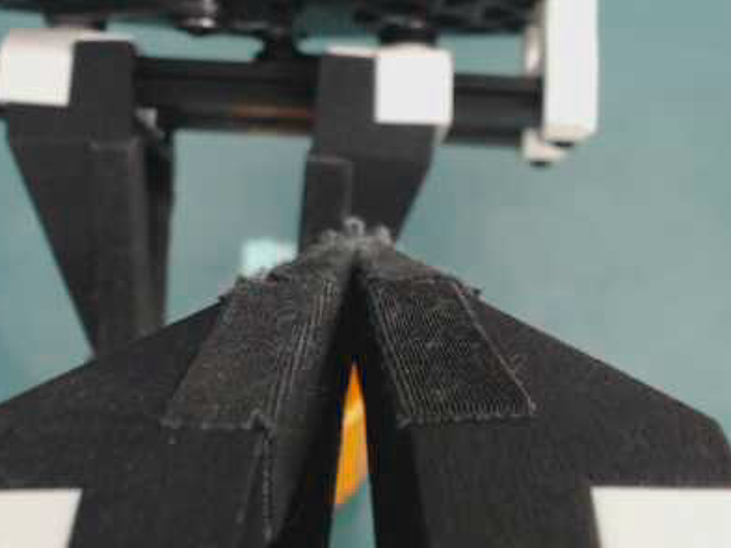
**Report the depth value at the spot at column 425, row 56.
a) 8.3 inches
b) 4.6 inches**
a)

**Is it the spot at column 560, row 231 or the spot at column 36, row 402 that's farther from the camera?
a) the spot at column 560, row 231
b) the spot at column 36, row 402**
a)

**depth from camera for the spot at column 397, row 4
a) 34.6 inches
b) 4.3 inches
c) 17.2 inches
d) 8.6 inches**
d)

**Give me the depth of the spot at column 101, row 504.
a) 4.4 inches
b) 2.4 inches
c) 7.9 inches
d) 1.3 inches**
b)

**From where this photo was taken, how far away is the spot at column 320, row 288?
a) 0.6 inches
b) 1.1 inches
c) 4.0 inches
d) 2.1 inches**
c)

